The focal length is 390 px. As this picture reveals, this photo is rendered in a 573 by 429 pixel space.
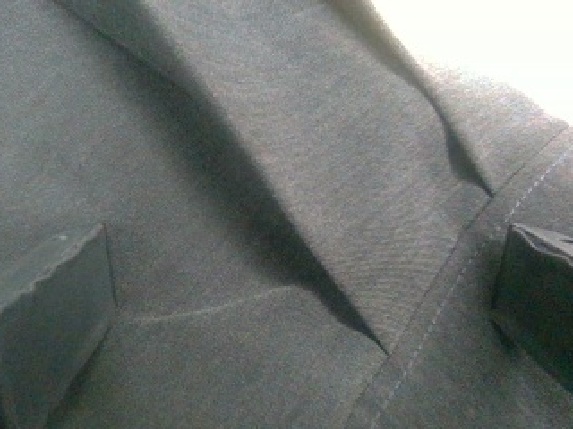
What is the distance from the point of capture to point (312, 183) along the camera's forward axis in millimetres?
103

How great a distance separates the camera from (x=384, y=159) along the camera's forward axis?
10.9cm

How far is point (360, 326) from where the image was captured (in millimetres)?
92

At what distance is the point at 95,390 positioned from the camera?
83 millimetres

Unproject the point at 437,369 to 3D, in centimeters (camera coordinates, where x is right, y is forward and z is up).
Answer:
(3.4, 8.9, -3.5)

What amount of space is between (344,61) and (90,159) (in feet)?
0.286

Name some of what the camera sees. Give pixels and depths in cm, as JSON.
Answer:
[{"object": "cloth", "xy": [158, 115], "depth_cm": 11.6}]

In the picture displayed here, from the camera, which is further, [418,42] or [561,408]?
[418,42]

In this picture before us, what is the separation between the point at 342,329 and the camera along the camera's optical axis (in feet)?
0.304

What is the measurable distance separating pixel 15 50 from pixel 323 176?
0.384 feet

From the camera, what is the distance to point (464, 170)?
11.1 cm

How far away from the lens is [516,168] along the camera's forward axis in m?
0.111

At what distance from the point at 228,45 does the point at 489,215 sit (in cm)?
9.4

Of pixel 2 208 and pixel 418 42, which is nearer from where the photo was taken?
pixel 2 208

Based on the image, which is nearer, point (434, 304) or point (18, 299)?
point (18, 299)

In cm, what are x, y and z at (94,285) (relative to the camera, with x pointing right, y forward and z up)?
(-4.1, 8.1, -1.5)

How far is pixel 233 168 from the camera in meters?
0.105

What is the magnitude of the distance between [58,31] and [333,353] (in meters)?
0.143
